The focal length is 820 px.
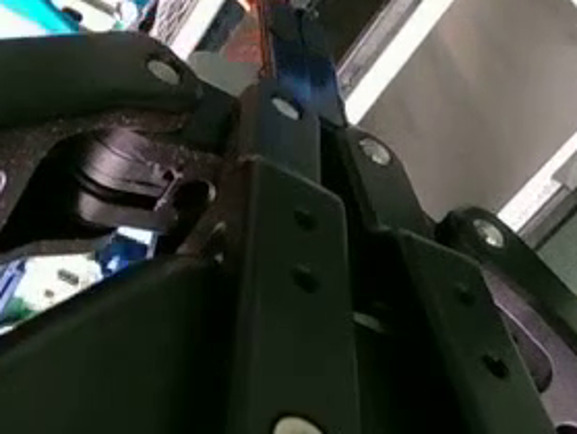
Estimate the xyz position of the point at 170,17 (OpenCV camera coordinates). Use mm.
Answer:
(-31, -52, 208)

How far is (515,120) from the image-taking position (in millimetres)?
233

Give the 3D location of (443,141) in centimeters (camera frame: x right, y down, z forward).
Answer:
(5.0, -2.5, 26.7)

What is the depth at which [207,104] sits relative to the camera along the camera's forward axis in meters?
0.12

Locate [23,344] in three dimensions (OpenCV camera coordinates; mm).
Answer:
(-23, 11, 71)

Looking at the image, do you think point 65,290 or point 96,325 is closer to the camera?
point 96,325

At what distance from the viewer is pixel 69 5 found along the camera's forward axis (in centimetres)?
31.2

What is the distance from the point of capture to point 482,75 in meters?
0.26

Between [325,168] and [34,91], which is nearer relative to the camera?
[34,91]

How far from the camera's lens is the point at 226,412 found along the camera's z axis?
6.8cm

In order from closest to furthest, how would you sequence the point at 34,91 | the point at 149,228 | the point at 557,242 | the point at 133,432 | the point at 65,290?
the point at 133,432
the point at 34,91
the point at 149,228
the point at 557,242
the point at 65,290

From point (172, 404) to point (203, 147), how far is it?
4.7 centimetres

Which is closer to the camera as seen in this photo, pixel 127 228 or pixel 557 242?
pixel 127 228

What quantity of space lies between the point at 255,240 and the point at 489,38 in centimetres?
20.1

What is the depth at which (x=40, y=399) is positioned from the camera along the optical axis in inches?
2.67

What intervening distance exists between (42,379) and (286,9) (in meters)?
0.10

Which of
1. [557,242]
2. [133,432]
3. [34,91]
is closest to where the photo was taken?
[133,432]

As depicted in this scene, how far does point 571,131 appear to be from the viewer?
0.18 metres

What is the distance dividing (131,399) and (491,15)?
0.23m

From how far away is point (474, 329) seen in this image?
94mm

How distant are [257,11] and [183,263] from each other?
7.6 centimetres

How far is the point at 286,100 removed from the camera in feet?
0.41
